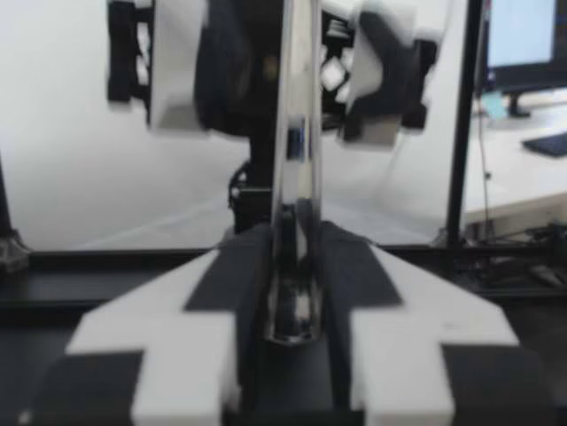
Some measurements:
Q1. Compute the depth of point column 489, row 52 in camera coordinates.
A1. 165.0cm

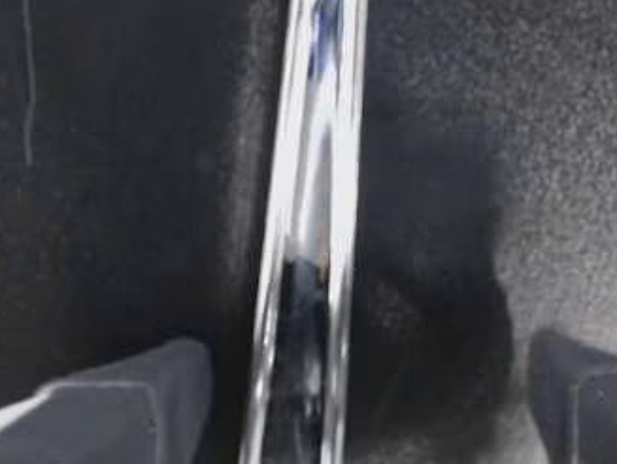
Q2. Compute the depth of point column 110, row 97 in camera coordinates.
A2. 15.4cm

